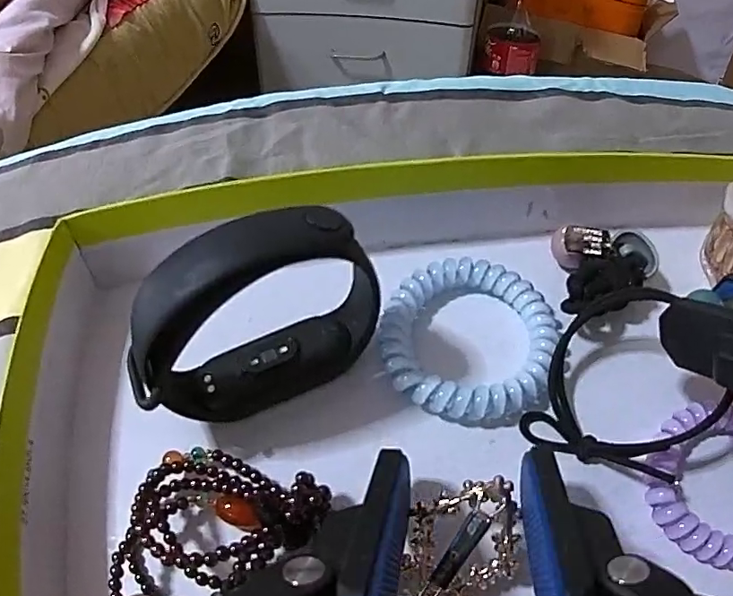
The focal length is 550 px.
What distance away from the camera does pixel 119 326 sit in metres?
0.168

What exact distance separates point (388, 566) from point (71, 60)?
697 millimetres

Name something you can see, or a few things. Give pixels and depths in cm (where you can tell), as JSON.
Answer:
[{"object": "lime-green tray", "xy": [21, 388], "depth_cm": 12.5}, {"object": "dark bead bracelet", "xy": [201, 522]}, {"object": "purple coil tie", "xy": [726, 513]}, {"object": "blue coil tie", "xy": [465, 339]}, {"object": "black wristband", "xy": [254, 316], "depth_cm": 16.8}, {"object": "gold rhinestone hair clip", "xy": [461, 558], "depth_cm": 11.5}]

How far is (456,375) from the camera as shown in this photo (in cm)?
15.3

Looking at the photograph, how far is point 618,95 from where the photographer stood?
0.254 meters

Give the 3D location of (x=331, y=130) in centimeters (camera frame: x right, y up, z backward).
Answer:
(-1.7, 7.2, -23.1)

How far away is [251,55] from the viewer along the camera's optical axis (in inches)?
38.50

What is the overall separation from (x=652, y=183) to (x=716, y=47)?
1.297m

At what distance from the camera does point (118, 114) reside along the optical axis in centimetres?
66.0

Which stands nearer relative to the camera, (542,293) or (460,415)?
(460,415)

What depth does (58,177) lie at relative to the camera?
22.2 cm

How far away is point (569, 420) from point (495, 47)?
0.929 m

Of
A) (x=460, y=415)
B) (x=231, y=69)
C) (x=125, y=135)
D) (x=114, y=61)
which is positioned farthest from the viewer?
(x=231, y=69)

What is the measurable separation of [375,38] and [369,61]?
46 millimetres

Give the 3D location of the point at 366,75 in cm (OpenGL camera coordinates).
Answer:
(-1.1, 39.3, -92.5)

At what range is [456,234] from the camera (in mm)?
183

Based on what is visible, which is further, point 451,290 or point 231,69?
point 231,69

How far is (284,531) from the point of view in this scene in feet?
0.381
